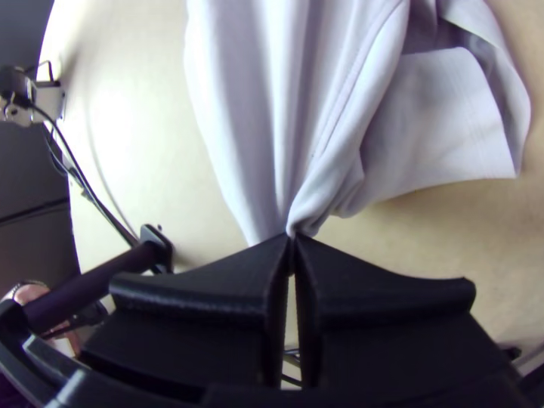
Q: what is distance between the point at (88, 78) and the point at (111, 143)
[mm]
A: About 111 mm
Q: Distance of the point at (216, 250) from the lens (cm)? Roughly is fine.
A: About 22 cm
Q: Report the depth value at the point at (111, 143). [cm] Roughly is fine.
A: About 25 cm
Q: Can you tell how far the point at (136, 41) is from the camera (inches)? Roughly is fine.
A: About 8 in
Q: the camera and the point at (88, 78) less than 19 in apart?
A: Yes
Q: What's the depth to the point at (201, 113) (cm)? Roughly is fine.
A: About 18 cm
